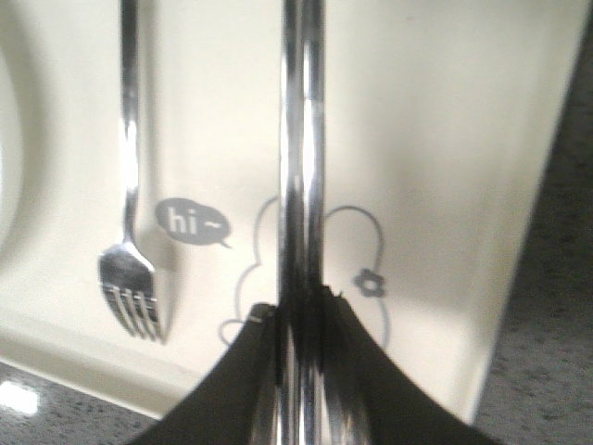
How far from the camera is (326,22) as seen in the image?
0.491 ft

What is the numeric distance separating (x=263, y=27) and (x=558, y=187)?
0.109m

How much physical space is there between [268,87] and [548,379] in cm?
14.1

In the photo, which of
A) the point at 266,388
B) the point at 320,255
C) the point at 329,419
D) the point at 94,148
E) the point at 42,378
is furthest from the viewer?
the point at 42,378

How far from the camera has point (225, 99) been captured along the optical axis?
165mm

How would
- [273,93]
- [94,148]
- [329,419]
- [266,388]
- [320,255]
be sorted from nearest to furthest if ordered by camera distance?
[266,388] → [329,419] → [320,255] → [273,93] → [94,148]

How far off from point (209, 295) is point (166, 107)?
7.6cm

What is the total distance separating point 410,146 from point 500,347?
0.255 feet

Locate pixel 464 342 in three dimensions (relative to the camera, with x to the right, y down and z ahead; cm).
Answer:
(6.0, 4.6, 16.0)

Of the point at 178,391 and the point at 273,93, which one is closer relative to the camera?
the point at 273,93

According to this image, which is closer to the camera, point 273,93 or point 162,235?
point 273,93

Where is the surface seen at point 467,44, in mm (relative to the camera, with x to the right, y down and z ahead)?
(53, -51, 141)

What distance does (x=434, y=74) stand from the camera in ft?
0.477

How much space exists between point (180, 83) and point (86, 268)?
92 millimetres

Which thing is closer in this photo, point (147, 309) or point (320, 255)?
point (320, 255)

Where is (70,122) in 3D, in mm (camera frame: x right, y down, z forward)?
(-89, -35, 184)

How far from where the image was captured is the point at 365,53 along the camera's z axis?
149 millimetres

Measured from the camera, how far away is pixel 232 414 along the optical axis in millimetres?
68

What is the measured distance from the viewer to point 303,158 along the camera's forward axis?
0.125 metres

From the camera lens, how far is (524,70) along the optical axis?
13.8 centimetres

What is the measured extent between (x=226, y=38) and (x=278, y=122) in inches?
1.34

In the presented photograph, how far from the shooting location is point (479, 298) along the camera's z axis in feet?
0.508

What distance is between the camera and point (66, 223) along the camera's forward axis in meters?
0.197
